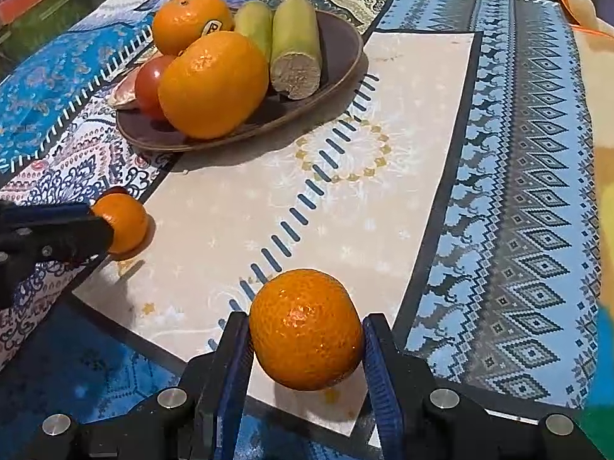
(1) Which of the small dark red oval fruit @ (148, 74) or the big orange @ (302, 318) survives longer if the picture is cropped downward from its top?
Solution: the big orange
(2) Is it wrong to say the small dark red oval fruit @ (148, 74) isn't to the left of the big orange @ (302, 318)?
Solution: yes
(3) A time-of-flight sensor at the camera times light round trips. Which gives the longer round trip: the big orange @ (302, 318) or the small dark red oval fruit @ (148, 74)?
Solution: the small dark red oval fruit
(4) Which wording, closer to or farther from, turns 'the big orange @ (302, 318) is ___ the lens than the small dark red oval fruit @ (148, 74)' into an incorrect statement?
Solution: farther from
(5) To keep the big orange @ (302, 318) from colliding with the small dark red oval fruit @ (148, 74), which sideways direction in the image should it not be moved, right or left?
Solution: left
